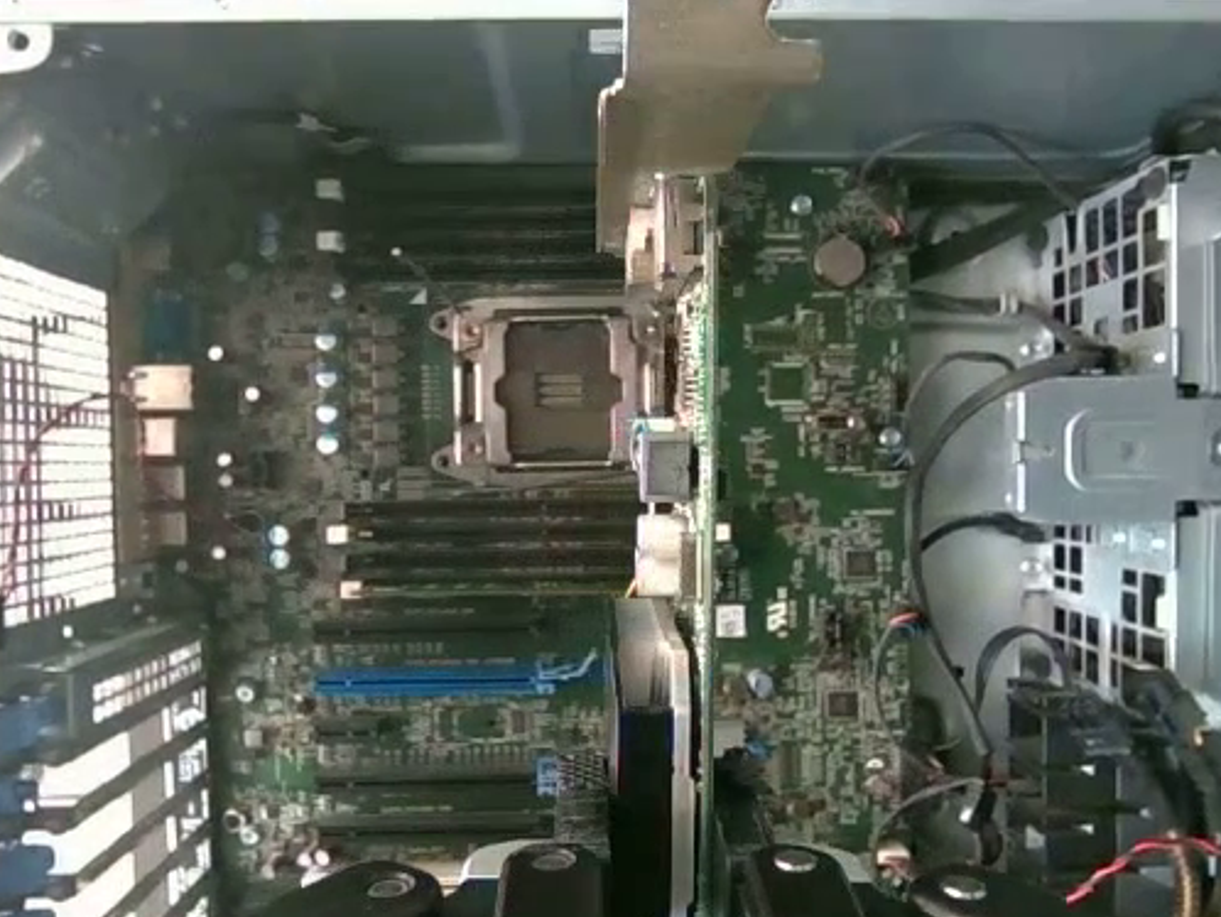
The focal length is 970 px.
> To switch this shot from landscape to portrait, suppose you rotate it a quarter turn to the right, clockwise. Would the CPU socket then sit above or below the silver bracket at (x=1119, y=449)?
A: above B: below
A
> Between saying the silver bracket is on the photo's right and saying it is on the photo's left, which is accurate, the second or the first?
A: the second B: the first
B
